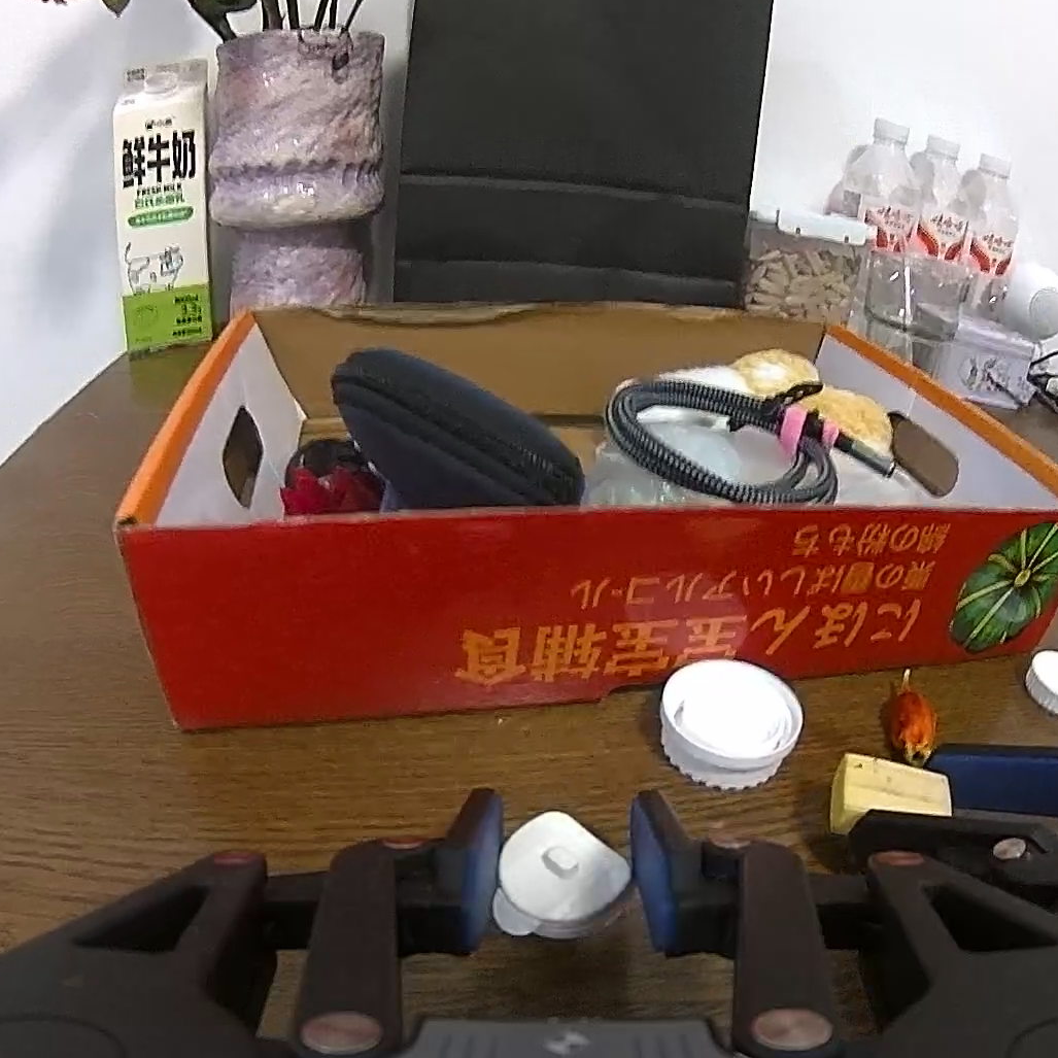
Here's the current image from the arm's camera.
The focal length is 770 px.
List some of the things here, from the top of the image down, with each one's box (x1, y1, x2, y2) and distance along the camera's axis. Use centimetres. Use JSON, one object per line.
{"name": "marbled ceramic vase", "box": [209, 30, 384, 313], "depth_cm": 44.0}
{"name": "green white milk carton", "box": [113, 60, 212, 352], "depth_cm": 42.5}
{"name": "clear plastic bottle", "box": [829, 118, 919, 252], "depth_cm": 55.8}
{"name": "clear plastic bottle", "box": [909, 135, 970, 262], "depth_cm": 57.7}
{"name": "clear plastic bottle", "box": [962, 155, 1019, 304], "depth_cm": 58.2}
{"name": "black coiled cable", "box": [605, 380, 838, 505], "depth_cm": 27.1}
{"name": "small orange pepper", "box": [882, 670, 937, 766], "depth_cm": 22.6}

